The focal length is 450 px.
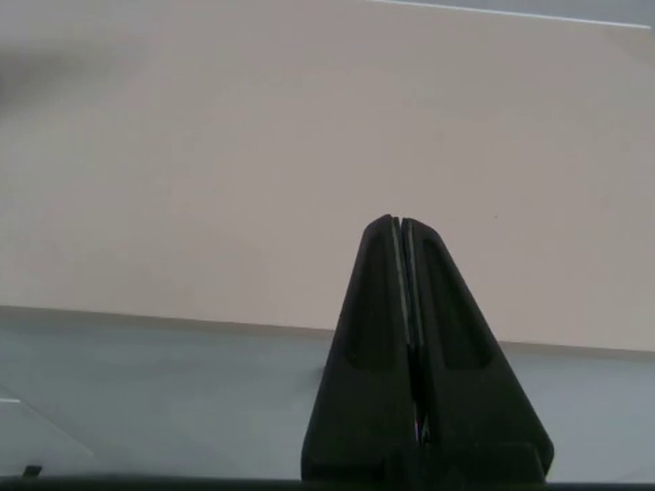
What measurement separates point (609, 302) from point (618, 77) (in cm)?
39.8

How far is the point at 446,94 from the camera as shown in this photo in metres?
0.537

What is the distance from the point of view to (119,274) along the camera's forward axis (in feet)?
1.195

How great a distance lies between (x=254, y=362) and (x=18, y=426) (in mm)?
466

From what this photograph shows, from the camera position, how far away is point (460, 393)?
0.068 meters

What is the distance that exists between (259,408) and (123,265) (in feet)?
0.713

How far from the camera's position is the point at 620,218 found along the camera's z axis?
0.410 meters

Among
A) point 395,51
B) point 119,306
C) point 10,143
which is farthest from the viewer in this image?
point 395,51

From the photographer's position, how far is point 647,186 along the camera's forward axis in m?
0.439

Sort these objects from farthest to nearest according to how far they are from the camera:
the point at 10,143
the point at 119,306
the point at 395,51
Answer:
the point at 395,51
the point at 10,143
the point at 119,306

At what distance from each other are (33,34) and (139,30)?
0.124 m

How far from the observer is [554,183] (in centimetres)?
43.9

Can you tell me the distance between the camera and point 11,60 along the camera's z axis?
0.551 m

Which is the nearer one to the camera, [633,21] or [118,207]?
[118,207]

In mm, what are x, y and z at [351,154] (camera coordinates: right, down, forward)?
(25, -94, 460)

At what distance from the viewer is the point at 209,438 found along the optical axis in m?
0.606

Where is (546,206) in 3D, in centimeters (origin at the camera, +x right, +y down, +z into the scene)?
(21.4, -3.8, 41.9)

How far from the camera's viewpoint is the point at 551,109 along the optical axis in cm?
52.3

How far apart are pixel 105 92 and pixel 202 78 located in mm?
105

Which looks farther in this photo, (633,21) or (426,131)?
(633,21)

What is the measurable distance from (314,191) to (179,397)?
0.259 metres

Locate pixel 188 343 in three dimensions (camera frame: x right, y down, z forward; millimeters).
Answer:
(-109, 78, 366)

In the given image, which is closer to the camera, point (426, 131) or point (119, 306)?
point (119, 306)
